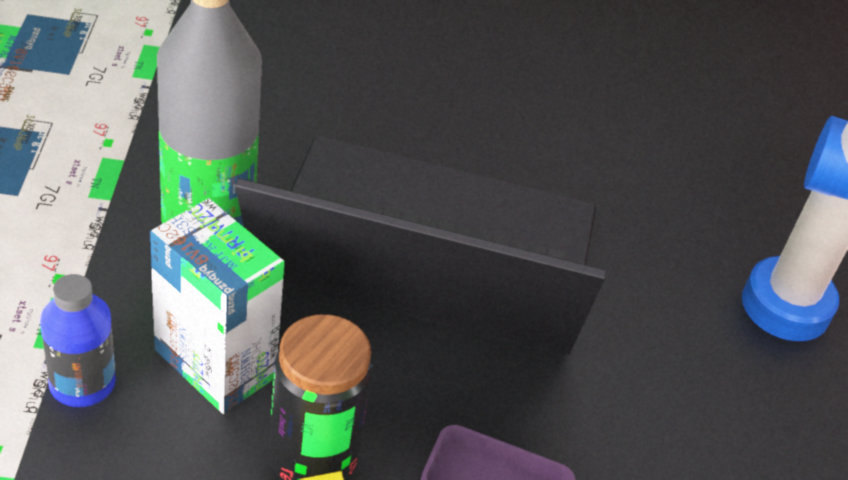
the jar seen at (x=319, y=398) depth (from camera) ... 95.1 cm
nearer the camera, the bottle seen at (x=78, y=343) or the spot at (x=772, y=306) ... The bottle seen at (x=78, y=343)
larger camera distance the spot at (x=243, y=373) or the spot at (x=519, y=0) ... The spot at (x=519, y=0)
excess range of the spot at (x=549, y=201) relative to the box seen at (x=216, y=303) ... 32.1 cm
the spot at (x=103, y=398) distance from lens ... 108.4 cm
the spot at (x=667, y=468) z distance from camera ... 111.1 cm
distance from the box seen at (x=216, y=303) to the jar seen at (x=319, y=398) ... 12.0 cm
